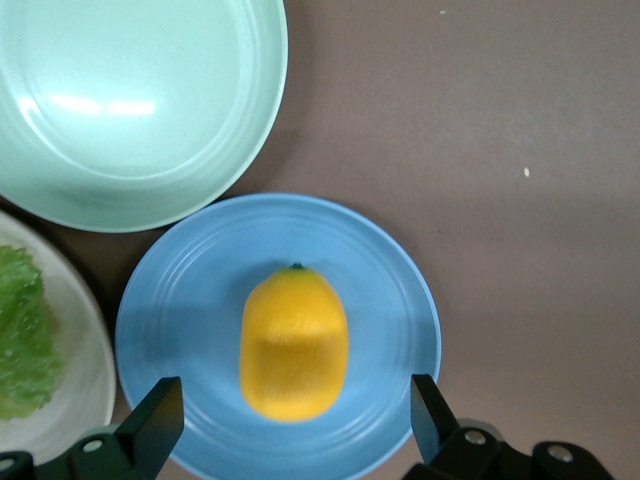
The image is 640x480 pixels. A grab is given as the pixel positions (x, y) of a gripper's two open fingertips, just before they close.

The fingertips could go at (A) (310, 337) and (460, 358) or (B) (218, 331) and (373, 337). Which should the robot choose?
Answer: B

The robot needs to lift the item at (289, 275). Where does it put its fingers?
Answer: [[227, 332], [365, 334]]

